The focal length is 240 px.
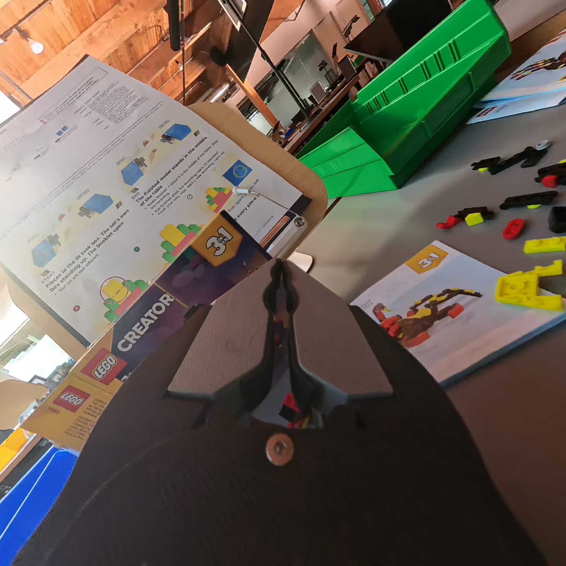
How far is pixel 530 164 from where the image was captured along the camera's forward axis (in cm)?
18.4

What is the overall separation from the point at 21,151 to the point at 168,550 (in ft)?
1.616

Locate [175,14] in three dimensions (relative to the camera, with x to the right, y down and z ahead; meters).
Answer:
(-1.530, -3.816, 3.373)

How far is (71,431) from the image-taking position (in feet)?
0.539

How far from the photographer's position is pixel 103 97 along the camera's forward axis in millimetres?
341

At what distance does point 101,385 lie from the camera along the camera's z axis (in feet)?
0.547

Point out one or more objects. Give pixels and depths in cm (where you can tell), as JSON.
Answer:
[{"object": "green bin", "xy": [407, 122]}, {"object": "instruction booklet", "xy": [459, 309], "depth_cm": 14.8}]

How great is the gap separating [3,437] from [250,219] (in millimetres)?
4330

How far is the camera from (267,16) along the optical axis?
13.632 ft

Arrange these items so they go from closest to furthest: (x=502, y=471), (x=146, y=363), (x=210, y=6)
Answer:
(x=146, y=363) → (x=502, y=471) → (x=210, y=6)

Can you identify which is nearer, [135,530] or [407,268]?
[135,530]

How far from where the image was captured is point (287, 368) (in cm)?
22.7

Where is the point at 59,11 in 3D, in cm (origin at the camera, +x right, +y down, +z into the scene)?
(-251.8, -306.0, 267.4)

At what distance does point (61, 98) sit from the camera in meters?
0.355

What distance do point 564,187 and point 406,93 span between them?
1.203ft

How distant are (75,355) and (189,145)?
0.274 metres

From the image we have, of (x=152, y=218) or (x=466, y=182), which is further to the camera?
(x=152, y=218)

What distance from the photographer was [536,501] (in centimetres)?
8.4
